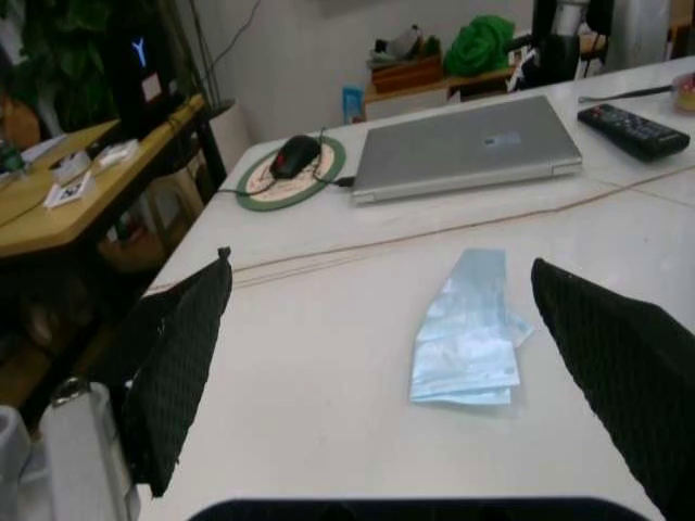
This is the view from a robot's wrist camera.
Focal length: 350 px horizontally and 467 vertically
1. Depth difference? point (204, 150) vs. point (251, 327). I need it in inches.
43
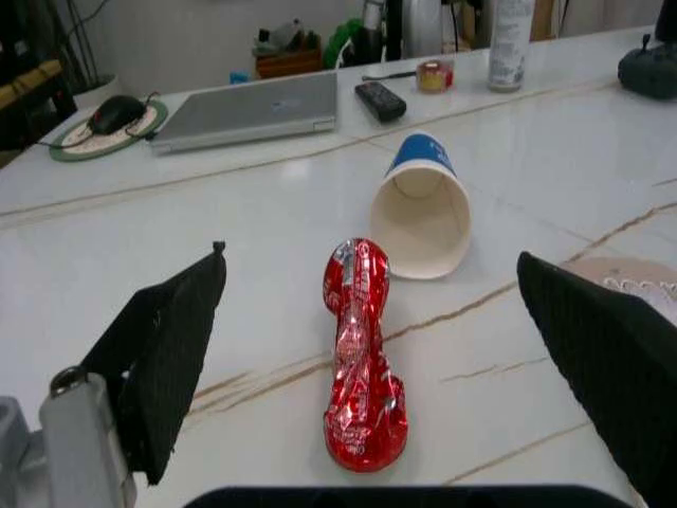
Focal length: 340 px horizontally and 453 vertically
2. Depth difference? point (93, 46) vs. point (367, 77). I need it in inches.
61
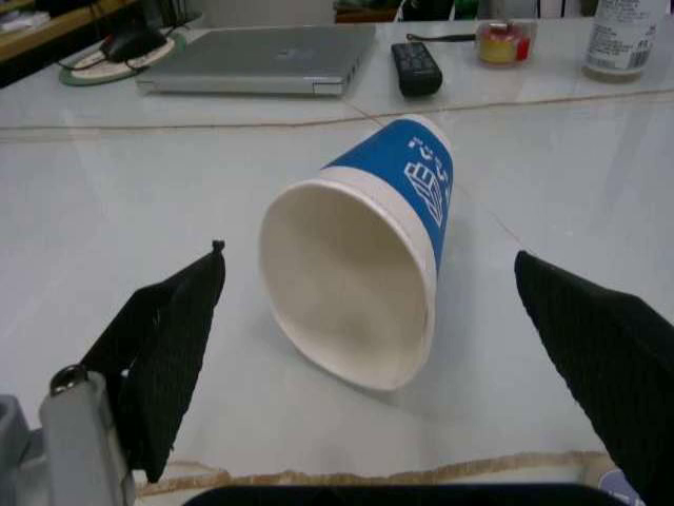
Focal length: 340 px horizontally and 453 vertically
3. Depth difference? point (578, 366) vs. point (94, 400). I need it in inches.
1
